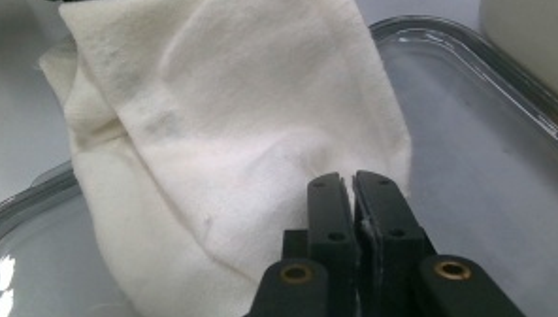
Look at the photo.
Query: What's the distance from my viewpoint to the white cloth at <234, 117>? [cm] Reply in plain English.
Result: The distance between the lens and the white cloth at <234, 117> is 11.0 centimeters.
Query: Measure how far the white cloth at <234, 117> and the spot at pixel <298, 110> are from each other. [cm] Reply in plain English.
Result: The Euclidean distance from the white cloth at <234, 117> to the spot at pixel <298, 110> measures 1.7 centimeters.
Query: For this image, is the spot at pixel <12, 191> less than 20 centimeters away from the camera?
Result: yes
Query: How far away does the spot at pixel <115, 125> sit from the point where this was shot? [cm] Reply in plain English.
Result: In camera coordinates, the spot at pixel <115, 125> has a depth of 11.9 centimeters.
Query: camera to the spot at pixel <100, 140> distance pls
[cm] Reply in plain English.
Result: From where the picture was taken, the spot at pixel <100, 140> is about 12.0 centimeters away.
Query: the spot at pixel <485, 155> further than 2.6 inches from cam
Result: yes
